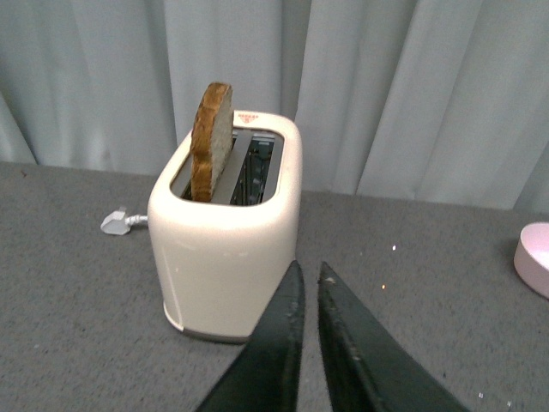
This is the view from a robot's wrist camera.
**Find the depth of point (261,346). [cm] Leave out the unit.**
7

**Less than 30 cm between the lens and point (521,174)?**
No.

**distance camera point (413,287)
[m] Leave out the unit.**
0.43

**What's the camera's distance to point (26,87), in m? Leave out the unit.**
0.55

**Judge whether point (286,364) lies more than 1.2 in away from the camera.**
Yes.

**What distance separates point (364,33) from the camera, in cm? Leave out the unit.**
45

